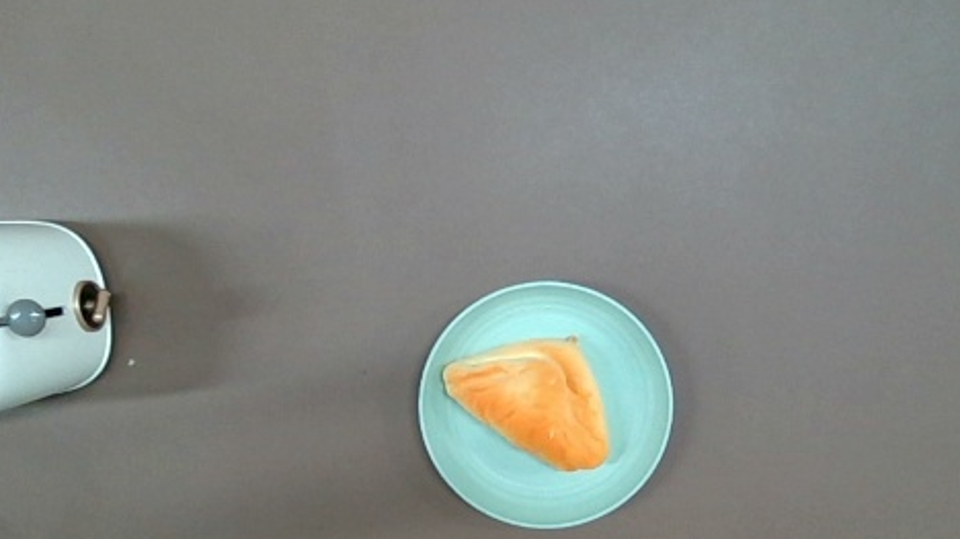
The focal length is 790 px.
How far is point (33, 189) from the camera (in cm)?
62.8
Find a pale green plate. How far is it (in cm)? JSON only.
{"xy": [489, 472], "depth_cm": 64.9}
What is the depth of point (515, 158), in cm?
61.1
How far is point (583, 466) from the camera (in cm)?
62.8
